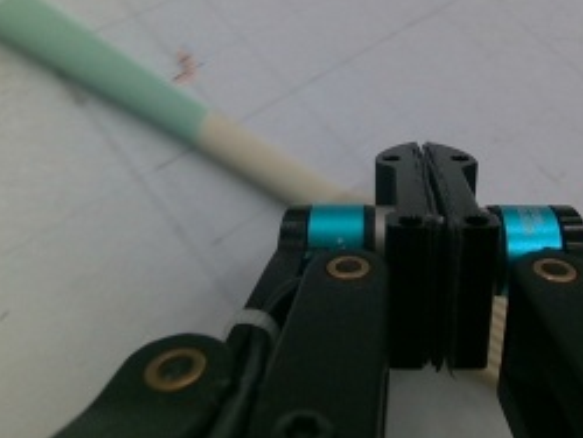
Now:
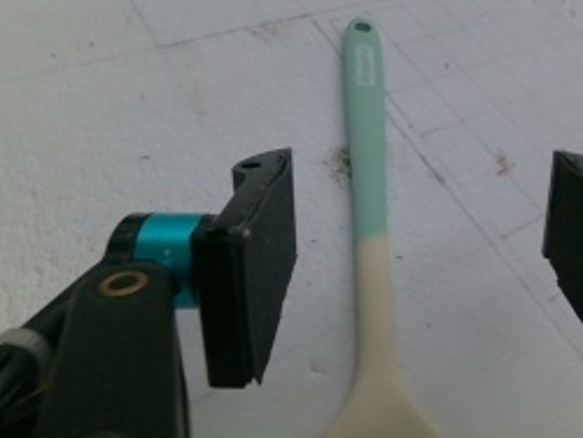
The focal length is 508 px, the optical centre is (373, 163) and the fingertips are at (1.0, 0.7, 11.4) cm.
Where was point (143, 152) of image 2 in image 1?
out of view
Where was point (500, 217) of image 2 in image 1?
[161, 140]
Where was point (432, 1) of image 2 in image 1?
out of view
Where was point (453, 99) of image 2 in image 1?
out of view
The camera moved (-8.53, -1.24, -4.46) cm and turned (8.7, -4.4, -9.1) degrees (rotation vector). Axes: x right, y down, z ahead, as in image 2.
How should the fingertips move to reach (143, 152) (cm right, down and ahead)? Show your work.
In image 1: out of view, so can't triangulate
Depth by eye ≈ 16.2 cm
Right of the camera = (x − centre x) × depth / focal length = (143 − 373) × 16.2 / 508 = -7.3 cm
Down from the camera = (y − centre y) × depth / focal length = (152 − 163) × 16.2 / 508 = -0.4 cm
Offset = (right, down, depth) − fingertips = (-7.3, -0.4, 16.2) − (1.0, 0.7, 11.4) = (-8.3, -1.1, 4.8) cm
Between the fingers? no
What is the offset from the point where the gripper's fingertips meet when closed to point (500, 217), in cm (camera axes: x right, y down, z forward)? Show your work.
In image 1: (161, 140)
Lens distortion: small
With the camera's turn undone = (161, 140) rotated by (-8.7, 4.4, 9.1) degrees = (205, 187)
Shift in x = 205 − 500 = -295 px
Pixels from centre = 205 − 373 = -168 px
Depth = (focal length × move right − pixels from centre × move ahead) / shift = (508 × (-8.53) − (-168) × (-4.46)) / (-295) = (-4333.24 − 749.28) / (-295) = -5082.52 / (-295) = 17.2 cm
Right of the camera = (x − centre x) × depth / focal length = (500 − 373) × 17.2 / 508 = 4.3 cm
Down from the camera = (y − centre y) × depth / focal length = (217 − 163) × 17.2 / 508 = 1.8 cm
Offset = (right, down, depth) − fingertips = (4.3, 1.8, 17.2) − (1.0, 0.7, 11.4) = (3.3, 1.1, 5.8) cm
Between the fingers? no
